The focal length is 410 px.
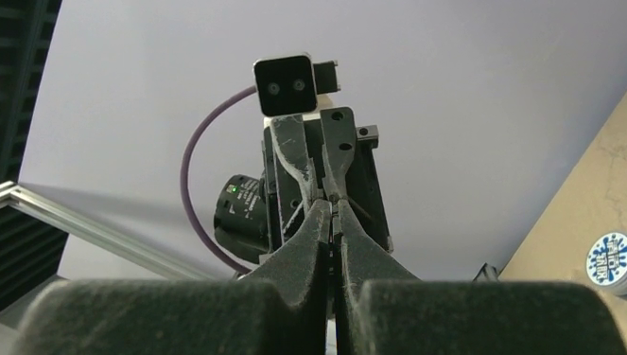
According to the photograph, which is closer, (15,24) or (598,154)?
(598,154)

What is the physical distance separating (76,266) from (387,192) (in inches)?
34.86

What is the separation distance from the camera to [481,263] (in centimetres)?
77.5

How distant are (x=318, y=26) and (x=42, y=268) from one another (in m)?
3.644

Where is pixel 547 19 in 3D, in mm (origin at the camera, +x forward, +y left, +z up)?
(616, -368, 249)

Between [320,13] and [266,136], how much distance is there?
464 mm

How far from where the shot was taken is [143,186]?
32.55 inches

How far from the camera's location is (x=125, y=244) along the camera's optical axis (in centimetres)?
85.4

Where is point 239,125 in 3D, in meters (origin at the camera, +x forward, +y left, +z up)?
(0.746, 0.132, 0.094)

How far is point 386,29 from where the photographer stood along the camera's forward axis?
66.0 cm

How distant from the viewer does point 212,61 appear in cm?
72.1

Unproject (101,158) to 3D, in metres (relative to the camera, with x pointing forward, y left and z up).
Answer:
(0.821, 0.413, 0.037)

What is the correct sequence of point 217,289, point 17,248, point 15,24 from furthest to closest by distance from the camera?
1. point 17,248
2. point 15,24
3. point 217,289

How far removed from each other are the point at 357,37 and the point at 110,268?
2.889ft

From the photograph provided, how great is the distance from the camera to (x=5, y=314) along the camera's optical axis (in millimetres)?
3182

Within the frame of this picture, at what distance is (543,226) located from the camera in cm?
66.2

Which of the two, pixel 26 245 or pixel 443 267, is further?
pixel 26 245

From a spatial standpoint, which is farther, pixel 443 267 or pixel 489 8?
pixel 443 267

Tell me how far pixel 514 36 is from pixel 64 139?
0.842m

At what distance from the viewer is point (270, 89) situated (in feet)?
0.962

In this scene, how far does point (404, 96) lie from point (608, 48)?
32.7 cm

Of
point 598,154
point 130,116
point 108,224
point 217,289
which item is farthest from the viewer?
point 108,224

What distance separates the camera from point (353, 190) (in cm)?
24.5
